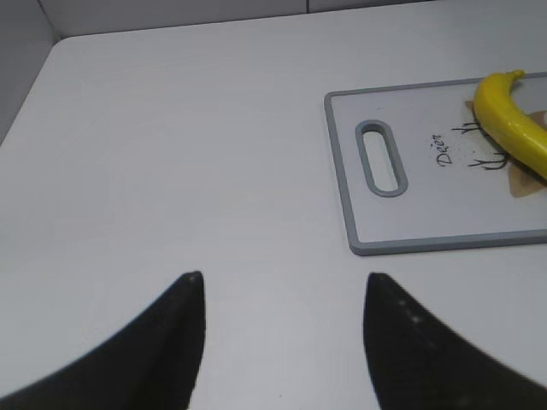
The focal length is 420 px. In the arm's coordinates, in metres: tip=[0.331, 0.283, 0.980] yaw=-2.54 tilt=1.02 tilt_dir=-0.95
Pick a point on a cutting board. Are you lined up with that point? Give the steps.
Cutting board: pixel (359, 214)
Spot straight below the gripper: below the image
Error right in the image: about 0.068 m
Error up in the image: about 0.180 m
Image right, in the arm's axes = (cos(yaw), sin(yaw)) = (cos(-2.54), sin(-2.54)) = (-0.824, -0.566)
Image up, in the arm's axes = (-sin(yaw), cos(yaw)) = (0.566, -0.824)
Move = error right * image right + error up * image up = 0.068 * (-0.824, -0.566) + 0.180 * (0.566, -0.824) = (0.046, -0.187) m
Goal = tip + move = (0.331, 0.283) + (0.046, -0.187) = (0.377, 0.096) m
Distance to move = sqrt(0.046^2 + (-0.187)^2) = 0.193 m
Lined up (within 0.02 m)? 0.193 >= 0.02, so no
